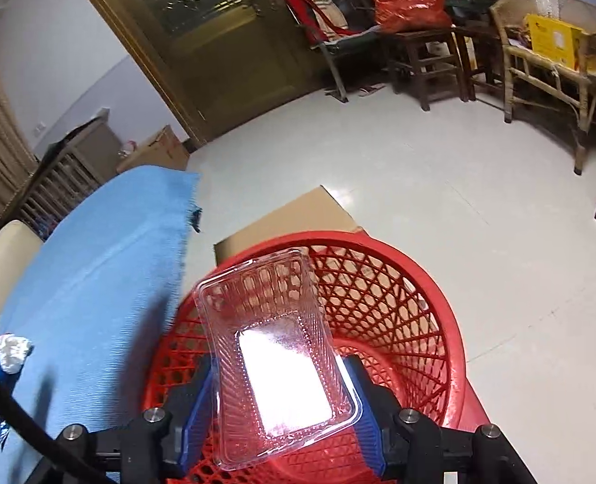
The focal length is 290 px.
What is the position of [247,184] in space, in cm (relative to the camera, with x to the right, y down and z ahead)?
(-28.1, -33.2, 162.6)

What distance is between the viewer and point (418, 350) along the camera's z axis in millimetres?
188

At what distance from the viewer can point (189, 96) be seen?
86.80 inches

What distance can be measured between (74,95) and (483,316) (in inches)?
124.05

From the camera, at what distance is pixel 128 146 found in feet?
7.09

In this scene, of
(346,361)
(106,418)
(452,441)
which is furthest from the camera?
(106,418)

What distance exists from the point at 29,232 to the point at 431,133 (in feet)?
6.21

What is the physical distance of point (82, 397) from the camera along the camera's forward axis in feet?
0.47

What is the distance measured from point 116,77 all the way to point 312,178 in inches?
79.28

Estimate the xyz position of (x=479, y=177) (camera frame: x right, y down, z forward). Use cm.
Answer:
(73.5, -28.6, 99.1)

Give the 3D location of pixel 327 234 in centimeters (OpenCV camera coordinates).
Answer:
(2.3, -0.6, 22.8)

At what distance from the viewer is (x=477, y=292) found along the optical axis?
0.71 m

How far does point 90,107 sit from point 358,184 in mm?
2426

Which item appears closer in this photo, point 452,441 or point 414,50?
point 452,441

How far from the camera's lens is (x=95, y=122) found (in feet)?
6.18

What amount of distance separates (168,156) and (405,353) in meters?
2.28

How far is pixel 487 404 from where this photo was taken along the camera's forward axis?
502 millimetres

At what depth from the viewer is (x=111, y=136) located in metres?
2.09

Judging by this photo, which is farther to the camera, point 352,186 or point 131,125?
point 131,125

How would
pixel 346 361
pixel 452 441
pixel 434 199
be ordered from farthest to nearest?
pixel 434 199, pixel 346 361, pixel 452 441

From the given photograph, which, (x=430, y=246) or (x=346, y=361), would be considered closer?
(x=346, y=361)

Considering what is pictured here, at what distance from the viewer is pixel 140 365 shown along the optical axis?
18.7 cm

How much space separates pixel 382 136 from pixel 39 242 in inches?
67.36
